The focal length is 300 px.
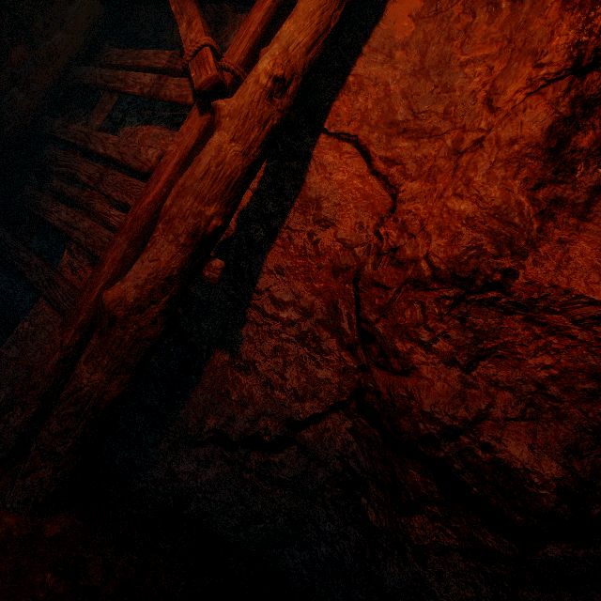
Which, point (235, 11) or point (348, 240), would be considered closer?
point (348, 240)

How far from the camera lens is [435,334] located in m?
1.67

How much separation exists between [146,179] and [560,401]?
3.45 meters

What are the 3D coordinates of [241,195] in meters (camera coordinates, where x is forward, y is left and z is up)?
(1.96, 0.38, 0.68)

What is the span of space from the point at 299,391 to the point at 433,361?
1014 millimetres

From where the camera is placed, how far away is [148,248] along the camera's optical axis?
71.6 inches

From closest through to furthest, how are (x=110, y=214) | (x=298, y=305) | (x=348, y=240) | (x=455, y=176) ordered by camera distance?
1. (x=455, y=176)
2. (x=348, y=240)
3. (x=298, y=305)
4. (x=110, y=214)

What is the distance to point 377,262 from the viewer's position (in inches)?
81.2

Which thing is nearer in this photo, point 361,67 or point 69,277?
point 361,67

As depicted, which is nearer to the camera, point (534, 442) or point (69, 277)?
point (534, 442)

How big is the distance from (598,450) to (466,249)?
110 cm

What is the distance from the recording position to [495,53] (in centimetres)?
188

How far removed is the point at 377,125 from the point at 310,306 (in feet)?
4.73

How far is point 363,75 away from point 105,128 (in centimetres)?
322

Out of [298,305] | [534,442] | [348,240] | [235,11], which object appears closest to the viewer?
[534,442]

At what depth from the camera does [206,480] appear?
7.41 feet

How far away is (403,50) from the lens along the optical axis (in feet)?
7.66

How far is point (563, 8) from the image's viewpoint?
1547 millimetres

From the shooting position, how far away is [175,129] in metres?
3.00

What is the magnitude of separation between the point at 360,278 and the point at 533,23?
1744mm

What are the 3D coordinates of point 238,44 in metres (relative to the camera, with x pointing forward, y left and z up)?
(2.12, 0.43, 1.81)

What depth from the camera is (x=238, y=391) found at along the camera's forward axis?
2393 mm

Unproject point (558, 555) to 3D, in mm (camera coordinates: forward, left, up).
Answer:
(1448, -1242, -1229)
